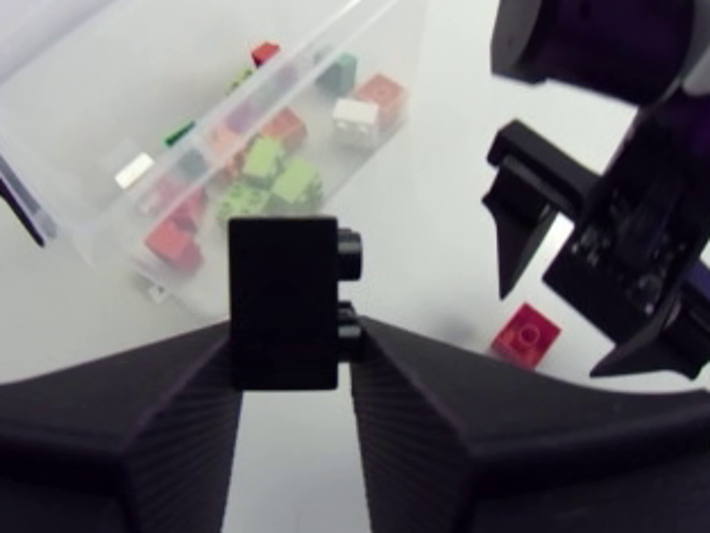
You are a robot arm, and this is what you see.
How far is the black duplo brick @ (284, 295) from me, looking through this camera (m)? Number only. -> 0.097
What's the depth to the point at (516, 314) (m)? Number only. -> 0.309
Which is nearer in depth, the point at (665, 121) or the point at (207, 239)? -> point at (665, 121)
Say which is nearer to the lens: the point at (284, 409) or the point at (266, 325). -> point at (266, 325)
How far is the point at (359, 82) from where the picture was taken (m)? Number only. -> 0.288
depth of the point at (277, 529)
Give it in m. Number only. -> 0.287
How far do you reckon the point at (266, 325) is from the black duplo brick @ (284, 295) (m)? Number only. -> 0.007
Could you work out the distance between the point at (665, 121) and the point at (284, 409) (m)? Number only. -> 0.265
